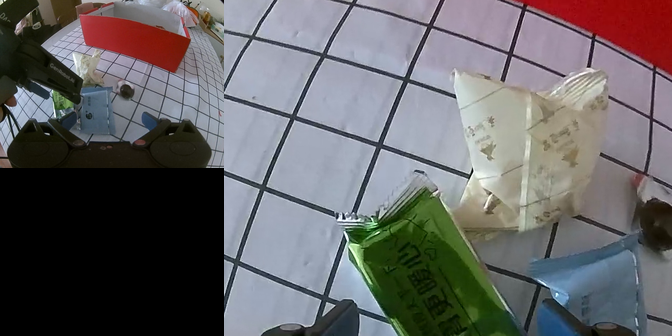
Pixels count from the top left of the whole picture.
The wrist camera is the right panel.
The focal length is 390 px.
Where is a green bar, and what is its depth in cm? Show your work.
Position in the image: (438, 299)
Endpoints: (397, 335), (490, 278)
Size in the image = √((490 - 397)² + (335 - 278)²) = 109 px
Actual size ≈ 4.4 cm
Depth = focal length × actual size / size in the image = 390 × 4.4 / 109 = 15.7 cm
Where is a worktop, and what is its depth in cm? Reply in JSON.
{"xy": [256, 117], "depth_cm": 17.7}
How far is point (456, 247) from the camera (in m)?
0.156
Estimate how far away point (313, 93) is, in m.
0.183
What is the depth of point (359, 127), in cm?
18.3
